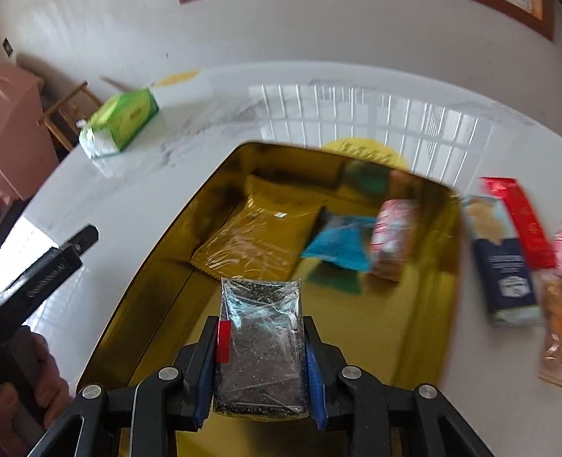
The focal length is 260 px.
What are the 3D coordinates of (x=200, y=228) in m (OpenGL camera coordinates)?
(-0.061, 0.000, -0.192)

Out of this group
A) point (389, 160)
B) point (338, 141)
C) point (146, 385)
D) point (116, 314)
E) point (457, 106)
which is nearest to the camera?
point (146, 385)

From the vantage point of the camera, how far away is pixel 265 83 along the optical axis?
16.09 inches

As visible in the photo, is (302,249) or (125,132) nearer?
(302,249)

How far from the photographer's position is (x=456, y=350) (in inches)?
5.25

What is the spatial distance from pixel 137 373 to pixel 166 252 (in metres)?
0.096

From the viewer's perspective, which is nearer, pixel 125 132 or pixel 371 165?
pixel 371 165

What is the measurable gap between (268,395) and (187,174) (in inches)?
10.03

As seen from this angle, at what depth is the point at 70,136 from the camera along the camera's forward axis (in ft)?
3.810

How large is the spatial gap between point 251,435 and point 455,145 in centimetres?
35.3

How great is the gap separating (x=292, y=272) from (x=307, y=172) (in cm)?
8.3

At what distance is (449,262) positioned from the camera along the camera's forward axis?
140 mm

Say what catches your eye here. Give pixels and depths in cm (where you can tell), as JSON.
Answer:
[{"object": "navy pack", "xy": [509, 278]}, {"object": "blue packet", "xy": [339, 244], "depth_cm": 16.8}, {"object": "dark seeded snack bar", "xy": [261, 342], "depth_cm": 9.6}, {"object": "gold-lined box", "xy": [159, 261], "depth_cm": 16.0}, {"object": "gold packet", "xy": [261, 234], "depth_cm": 18.7}, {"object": "pink packet", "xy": [394, 234], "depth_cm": 15.6}]

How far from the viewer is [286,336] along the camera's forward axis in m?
0.097

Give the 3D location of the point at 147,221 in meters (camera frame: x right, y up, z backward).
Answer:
(-0.138, 0.009, -0.245)

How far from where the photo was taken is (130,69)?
110.6 centimetres

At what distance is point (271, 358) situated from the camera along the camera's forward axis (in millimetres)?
92

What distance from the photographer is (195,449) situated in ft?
0.381
